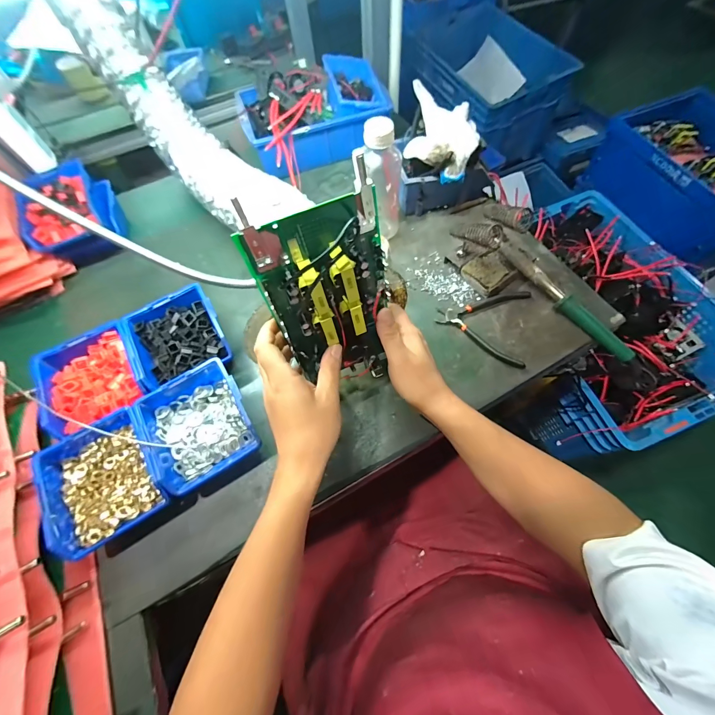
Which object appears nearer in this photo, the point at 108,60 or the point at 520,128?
the point at 108,60

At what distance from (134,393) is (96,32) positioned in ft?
2.102

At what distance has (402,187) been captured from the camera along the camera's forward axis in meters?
0.572

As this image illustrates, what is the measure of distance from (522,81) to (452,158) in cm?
134.6

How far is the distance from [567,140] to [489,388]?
162.6 centimetres

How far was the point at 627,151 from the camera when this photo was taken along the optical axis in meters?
1.096

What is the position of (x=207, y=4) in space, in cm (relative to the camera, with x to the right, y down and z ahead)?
(-44.2, -104.1, 98.2)

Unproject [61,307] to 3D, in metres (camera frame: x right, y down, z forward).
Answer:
(-0.562, -0.094, 0.632)

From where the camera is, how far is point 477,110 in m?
1.148

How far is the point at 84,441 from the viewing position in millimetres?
419

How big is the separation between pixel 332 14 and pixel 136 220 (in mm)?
712

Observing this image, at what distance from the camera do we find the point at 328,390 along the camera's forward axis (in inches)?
13.17

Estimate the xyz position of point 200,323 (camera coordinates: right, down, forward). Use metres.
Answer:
(-0.230, -0.048, 0.483)

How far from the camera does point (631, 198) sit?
116.0 cm

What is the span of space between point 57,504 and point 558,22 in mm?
2512

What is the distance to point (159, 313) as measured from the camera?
1.629ft

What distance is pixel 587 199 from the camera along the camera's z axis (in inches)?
34.45

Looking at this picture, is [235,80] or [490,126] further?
[490,126]

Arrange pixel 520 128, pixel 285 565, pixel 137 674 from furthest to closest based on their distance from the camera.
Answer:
pixel 520 128
pixel 137 674
pixel 285 565

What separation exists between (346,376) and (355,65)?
0.673m

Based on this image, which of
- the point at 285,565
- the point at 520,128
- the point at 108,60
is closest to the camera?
the point at 285,565

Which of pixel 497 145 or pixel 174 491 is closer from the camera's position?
pixel 174 491

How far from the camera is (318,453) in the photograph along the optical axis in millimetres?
318
